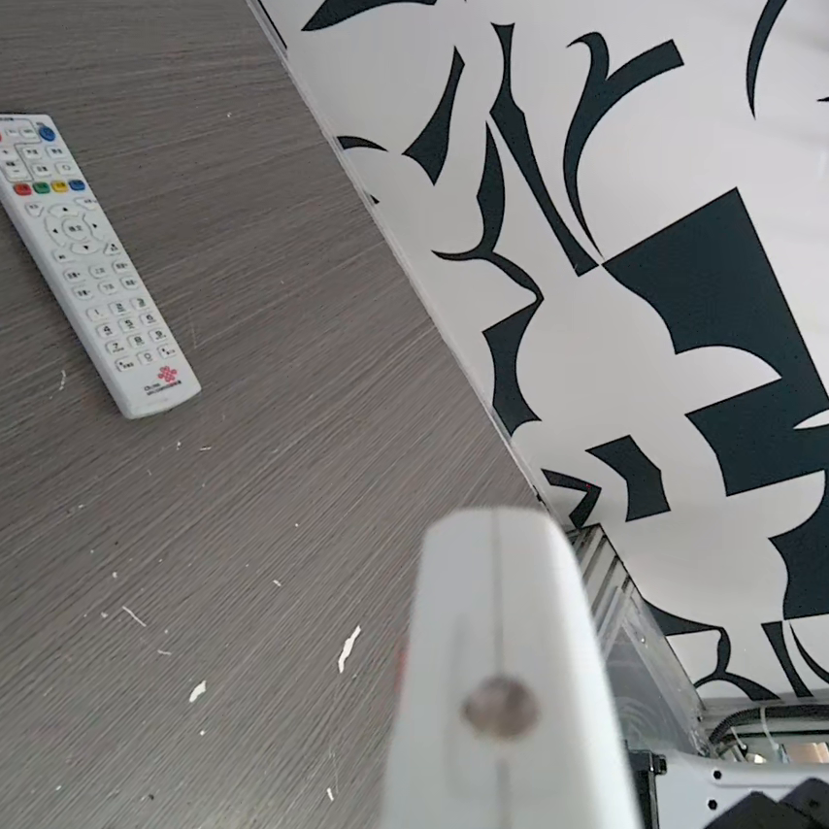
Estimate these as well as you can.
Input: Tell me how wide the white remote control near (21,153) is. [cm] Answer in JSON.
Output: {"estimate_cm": 5}
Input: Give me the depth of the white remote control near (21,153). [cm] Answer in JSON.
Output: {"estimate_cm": 38}
